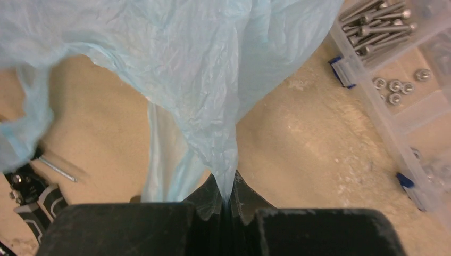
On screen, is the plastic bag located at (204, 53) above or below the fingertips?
Above
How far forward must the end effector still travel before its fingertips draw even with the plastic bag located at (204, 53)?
33 mm
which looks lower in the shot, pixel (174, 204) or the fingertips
Pixel (174, 204)
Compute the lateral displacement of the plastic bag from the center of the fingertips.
Left: 12 mm
